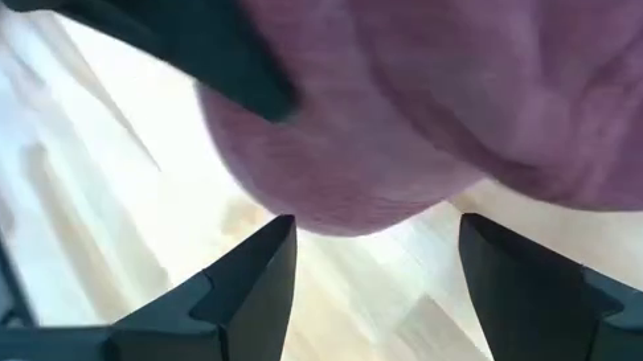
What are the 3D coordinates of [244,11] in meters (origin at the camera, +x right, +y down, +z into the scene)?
(-0.018, -0.039, 0.099)

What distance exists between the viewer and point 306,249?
26.8 centimetres

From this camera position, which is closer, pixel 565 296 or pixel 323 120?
pixel 565 296

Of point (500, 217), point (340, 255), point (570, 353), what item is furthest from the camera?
point (340, 255)

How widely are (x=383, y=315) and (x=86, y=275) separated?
0.26 meters

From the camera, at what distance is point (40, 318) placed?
0.38 m

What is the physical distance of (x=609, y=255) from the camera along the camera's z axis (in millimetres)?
191

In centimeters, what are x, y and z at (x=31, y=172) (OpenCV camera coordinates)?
(-27.4, -0.8, 42.0)

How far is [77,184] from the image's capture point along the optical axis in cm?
38.4

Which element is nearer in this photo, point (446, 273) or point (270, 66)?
point (270, 66)

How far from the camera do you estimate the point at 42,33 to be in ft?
1.45

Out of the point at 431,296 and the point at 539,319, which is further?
the point at 431,296

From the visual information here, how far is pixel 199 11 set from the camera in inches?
3.67

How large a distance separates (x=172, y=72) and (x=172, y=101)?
0.081 ft

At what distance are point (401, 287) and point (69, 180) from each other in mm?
312

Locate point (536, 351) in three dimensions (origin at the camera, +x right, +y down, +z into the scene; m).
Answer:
(0.037, 0.029, 0.072)

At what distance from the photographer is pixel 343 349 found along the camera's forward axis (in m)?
0.25

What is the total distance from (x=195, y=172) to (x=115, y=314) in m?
0.13

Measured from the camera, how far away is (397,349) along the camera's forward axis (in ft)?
0.77

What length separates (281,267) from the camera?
0.09 metres

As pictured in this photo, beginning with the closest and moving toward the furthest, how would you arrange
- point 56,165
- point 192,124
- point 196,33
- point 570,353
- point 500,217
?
point 570,353, point 196,33, point 500,217, point 192,124, point 56,165

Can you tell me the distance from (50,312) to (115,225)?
0.336 feet

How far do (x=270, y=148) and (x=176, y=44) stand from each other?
0.124ft
